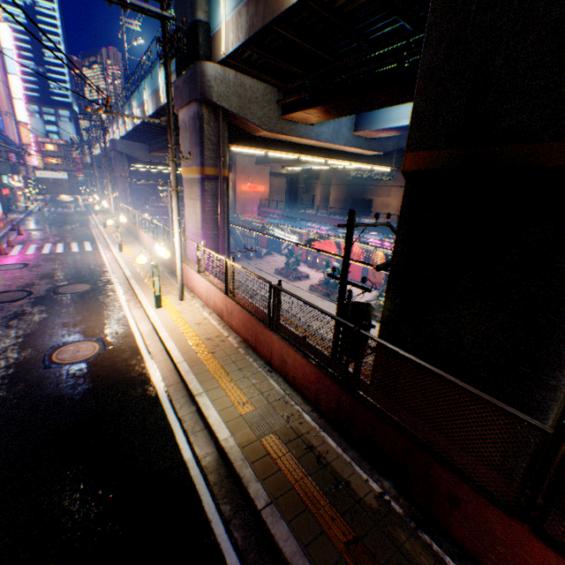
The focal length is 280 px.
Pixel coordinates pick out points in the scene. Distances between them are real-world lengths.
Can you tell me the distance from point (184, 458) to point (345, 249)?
5.71 meters

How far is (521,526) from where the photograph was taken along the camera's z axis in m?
3.09

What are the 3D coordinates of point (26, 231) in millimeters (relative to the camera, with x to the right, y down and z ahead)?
(-21405, -4237, 23578)

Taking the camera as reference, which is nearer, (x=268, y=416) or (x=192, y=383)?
(x=268, y=416)

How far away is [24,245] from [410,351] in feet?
79.2

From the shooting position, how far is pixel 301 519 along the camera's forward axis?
3934 millimetres

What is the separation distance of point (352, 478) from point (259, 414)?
79.9 inches

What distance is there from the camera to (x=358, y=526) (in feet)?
12.8

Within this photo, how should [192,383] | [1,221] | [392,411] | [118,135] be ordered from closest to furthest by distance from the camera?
1. [392,411]
2. [192,383]
3. [1,221]
4. [118,135]

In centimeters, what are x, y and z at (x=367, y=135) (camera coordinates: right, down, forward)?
(540, -932, 1791)

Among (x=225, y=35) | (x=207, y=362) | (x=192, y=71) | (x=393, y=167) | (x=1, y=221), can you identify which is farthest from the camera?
(x=1, y=221)

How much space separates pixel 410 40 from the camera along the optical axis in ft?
28.1

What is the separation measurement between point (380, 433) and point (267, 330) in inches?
134

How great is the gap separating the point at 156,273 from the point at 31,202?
159 ft

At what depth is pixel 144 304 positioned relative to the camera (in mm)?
10516

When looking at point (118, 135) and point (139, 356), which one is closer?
point (139, 356)

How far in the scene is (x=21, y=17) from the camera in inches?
3061

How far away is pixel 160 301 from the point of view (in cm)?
1017

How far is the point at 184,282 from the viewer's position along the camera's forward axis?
1259cm

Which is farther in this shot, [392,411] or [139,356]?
[139,356]

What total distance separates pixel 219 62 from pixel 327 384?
13625 mm

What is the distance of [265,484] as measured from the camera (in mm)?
4371

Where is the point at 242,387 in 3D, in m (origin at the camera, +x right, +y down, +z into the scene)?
(-0.92, 2.39, 6.46)
